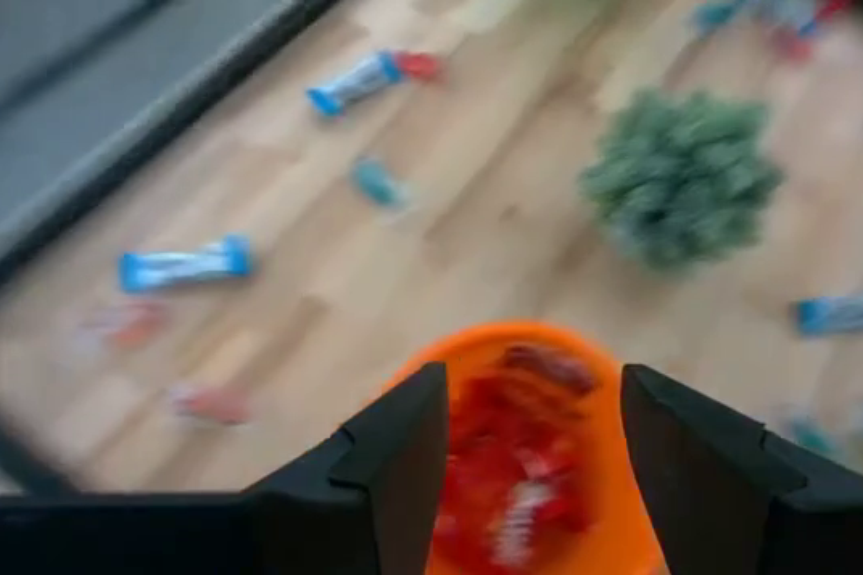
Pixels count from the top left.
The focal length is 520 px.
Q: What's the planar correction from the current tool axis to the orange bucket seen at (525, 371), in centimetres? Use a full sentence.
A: To center the orange bucket seen at (525, 371) on the tool axis, the gripper moves 1.2cm to the right and 10.5cm down.
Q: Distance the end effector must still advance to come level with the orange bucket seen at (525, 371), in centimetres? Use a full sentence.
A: In the pointing direction, the distance still to close between the jaws and the orange bucket seen at (525, 371) is 20.1cm.
